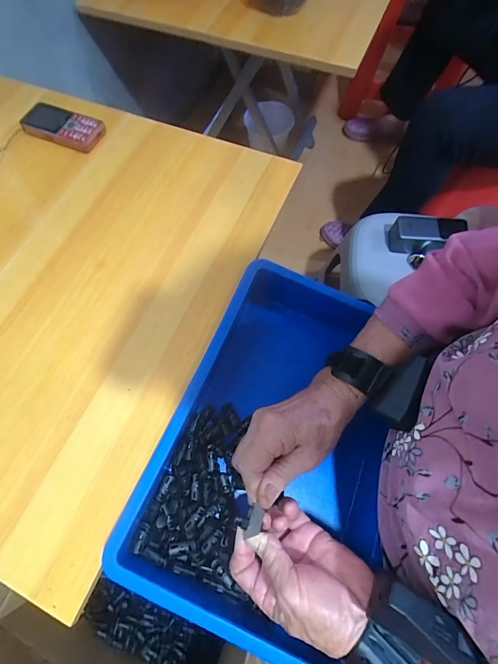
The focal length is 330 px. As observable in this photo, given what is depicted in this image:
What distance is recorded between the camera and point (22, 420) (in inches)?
13.53

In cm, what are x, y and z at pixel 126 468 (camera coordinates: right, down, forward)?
(-12.5, 13.8, 32.4)

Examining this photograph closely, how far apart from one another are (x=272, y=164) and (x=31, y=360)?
0.43 metres

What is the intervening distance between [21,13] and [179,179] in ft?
1.61

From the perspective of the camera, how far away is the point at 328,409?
0.32 m

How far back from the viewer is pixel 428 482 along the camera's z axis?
0.875ft

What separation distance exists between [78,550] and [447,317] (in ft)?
1.37

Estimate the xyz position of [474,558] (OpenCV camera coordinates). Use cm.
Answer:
(14.9, 15.0, 22.7)

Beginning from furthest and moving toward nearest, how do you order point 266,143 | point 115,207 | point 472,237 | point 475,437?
point 266,143 → point 115,207 → point 472,237 → point 475,437

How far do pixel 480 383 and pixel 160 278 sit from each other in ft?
1.12

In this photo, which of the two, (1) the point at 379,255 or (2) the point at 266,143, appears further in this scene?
(2) the point at 266,143

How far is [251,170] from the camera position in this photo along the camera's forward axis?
499 mm

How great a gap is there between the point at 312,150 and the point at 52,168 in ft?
3.33

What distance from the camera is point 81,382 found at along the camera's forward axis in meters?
0.36

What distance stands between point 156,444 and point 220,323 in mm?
154

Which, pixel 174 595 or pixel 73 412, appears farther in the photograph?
pixel 73 412

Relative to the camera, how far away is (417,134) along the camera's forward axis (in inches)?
26.84

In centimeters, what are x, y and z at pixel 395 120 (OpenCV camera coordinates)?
(49.9, -72.9, 115.6)

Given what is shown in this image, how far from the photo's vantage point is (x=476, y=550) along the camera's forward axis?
226 millimetres

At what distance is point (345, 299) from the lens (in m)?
0.42

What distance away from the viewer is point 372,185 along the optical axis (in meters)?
1.12

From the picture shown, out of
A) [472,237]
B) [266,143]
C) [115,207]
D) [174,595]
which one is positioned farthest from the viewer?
[266,143]
